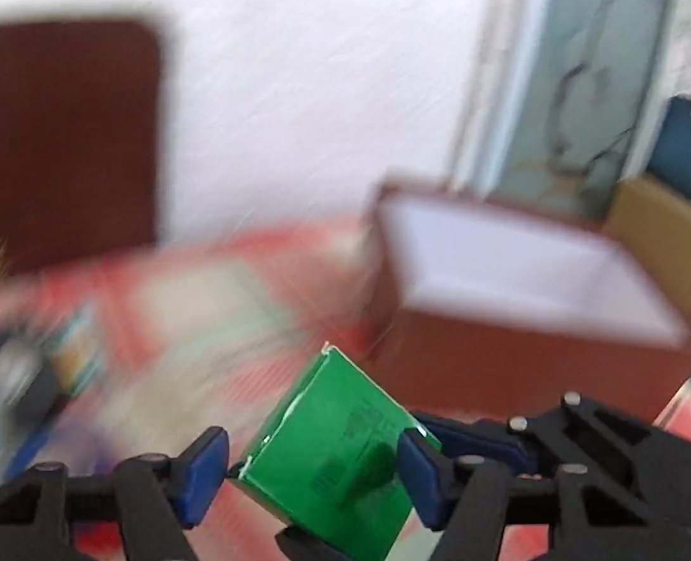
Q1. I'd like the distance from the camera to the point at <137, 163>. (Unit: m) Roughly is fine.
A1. 0.38 meters

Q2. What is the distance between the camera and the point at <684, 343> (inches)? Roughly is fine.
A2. 11 inches

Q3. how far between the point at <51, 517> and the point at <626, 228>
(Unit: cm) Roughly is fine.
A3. 130 centimeters

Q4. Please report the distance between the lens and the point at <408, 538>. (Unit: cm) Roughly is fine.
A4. 23 centimeters

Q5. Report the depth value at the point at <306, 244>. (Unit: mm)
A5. 476 millimeters

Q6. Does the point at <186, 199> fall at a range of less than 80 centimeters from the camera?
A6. yes

